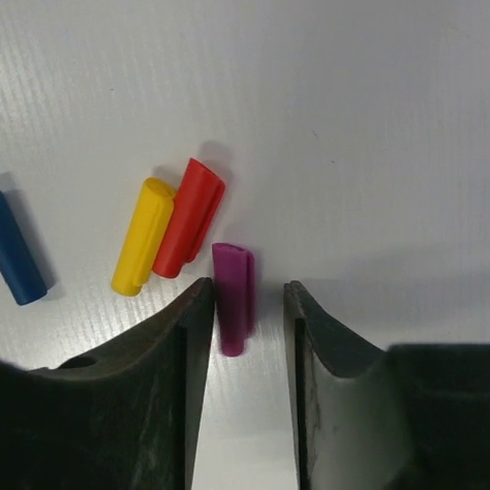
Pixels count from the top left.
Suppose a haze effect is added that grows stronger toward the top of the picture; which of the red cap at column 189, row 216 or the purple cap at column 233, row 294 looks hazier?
The red cap
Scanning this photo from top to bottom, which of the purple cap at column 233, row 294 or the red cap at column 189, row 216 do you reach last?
The purple cap
